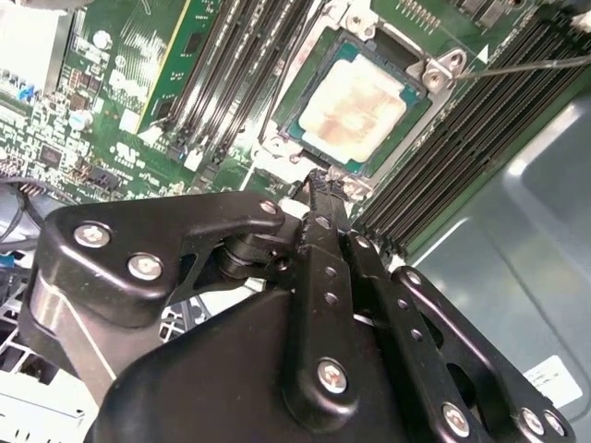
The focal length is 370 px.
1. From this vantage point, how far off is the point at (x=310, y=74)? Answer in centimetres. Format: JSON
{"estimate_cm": 17.8}
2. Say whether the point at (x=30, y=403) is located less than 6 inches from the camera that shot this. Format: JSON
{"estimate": false}
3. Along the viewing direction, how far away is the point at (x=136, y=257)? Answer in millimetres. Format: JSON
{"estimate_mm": 70}
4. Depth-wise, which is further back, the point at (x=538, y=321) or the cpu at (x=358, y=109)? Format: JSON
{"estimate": "cpu at (x=358, y=109)"}
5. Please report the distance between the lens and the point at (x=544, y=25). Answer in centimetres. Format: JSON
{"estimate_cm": 16.1}
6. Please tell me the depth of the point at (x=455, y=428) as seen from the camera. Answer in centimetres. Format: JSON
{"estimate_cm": 6.3}
